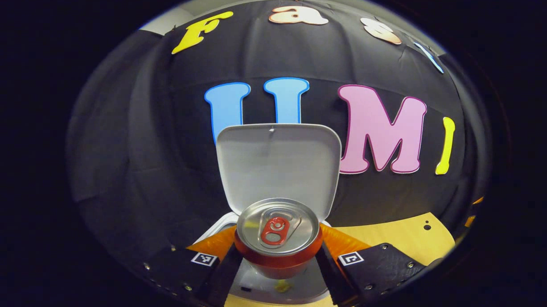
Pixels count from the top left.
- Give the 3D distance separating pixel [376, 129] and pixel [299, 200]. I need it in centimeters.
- 34.0 centimeters.
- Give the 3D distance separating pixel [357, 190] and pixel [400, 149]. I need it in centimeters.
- 22.5 centimeters.
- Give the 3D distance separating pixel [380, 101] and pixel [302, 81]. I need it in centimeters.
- 25.3 centimeters.
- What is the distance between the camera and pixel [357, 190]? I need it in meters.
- 0.420 meters.
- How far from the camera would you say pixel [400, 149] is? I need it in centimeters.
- 33.6 centimeters.
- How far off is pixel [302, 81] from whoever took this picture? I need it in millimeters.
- 367 millimeters.
